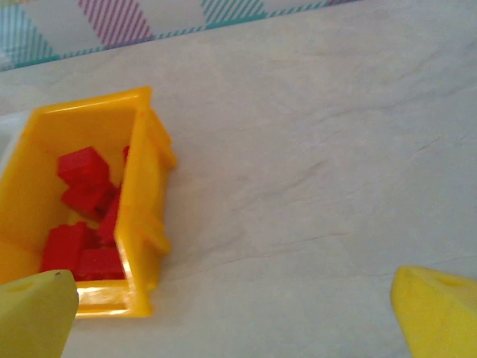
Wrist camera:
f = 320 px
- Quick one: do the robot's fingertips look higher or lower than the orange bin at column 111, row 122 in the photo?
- Lower.
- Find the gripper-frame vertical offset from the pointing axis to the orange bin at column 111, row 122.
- 2.1cm down.
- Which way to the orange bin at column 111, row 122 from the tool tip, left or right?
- Left.
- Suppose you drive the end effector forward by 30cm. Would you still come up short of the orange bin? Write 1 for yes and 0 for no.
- 0
